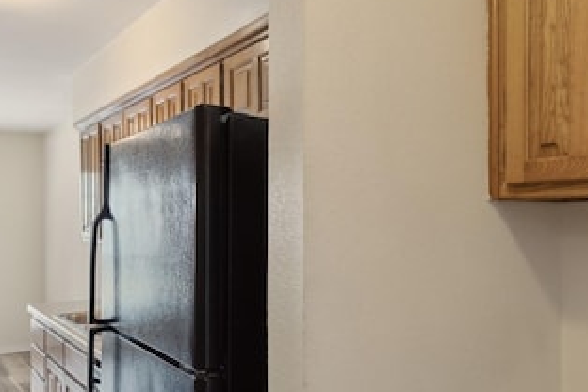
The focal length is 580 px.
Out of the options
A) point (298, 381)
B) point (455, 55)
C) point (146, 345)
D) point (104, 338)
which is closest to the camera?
point (298, 381)

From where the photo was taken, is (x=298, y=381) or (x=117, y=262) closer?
(x=298, y=381)

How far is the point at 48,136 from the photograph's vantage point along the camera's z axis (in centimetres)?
648

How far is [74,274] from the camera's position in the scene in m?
5.40

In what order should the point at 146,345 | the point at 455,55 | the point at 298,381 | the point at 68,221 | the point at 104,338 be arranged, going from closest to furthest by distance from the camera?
the point at 298,381 → the point at 455,55 → the point at 146,345 → the point at 104,338 → the point at 68,221

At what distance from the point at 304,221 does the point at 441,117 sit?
0.39 metres

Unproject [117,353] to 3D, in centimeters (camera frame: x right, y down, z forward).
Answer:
(-50, 45, 166)

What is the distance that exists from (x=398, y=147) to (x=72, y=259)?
4987mm

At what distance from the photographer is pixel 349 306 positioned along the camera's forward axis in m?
1.03

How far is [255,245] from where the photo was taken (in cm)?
126

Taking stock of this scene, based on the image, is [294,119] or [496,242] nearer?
[294,119]

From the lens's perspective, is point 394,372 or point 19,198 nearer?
point 394,372

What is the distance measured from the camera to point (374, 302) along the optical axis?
1.06 m

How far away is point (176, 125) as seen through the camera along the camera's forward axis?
1.33m

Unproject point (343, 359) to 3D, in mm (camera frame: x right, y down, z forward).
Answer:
(91, 293, 1018)

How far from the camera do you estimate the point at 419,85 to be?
3.75ft

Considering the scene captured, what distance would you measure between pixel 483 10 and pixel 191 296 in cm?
88

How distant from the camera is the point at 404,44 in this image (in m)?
1.13

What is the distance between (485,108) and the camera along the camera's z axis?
4.08 ft

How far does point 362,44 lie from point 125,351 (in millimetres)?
1065

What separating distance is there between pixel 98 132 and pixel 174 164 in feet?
8.18

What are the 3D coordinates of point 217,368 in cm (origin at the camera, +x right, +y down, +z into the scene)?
(-16, 36, 121)

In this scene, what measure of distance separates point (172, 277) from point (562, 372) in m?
0.95
